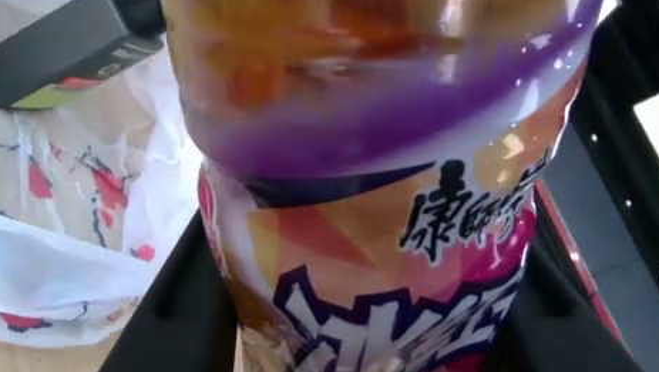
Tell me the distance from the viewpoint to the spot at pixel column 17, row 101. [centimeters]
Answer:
28.0 centimeters
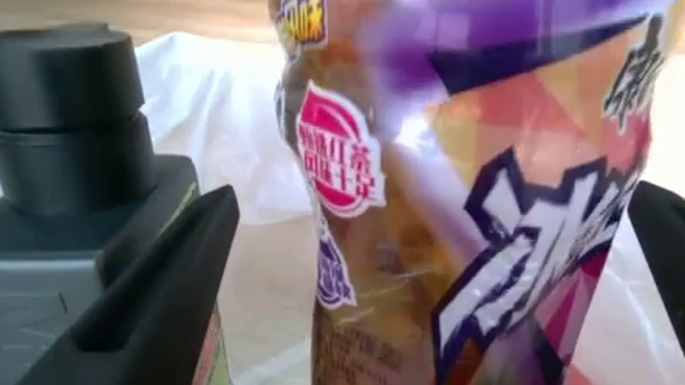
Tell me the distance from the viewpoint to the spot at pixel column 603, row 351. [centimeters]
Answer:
15.6 centimeters
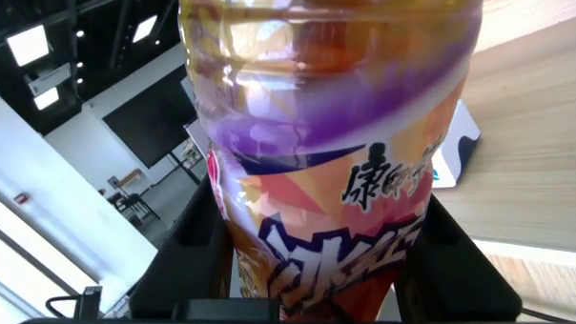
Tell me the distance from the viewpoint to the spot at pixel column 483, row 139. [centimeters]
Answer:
42.0 centimeters
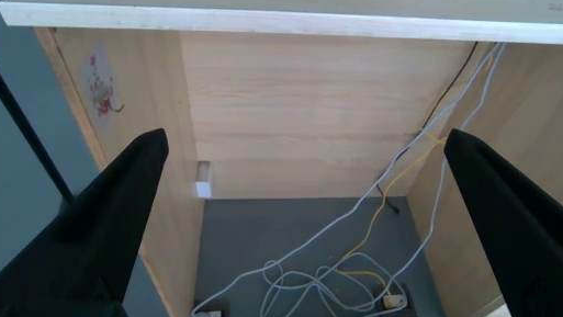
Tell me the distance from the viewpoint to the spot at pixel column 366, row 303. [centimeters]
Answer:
113.7 centimeters
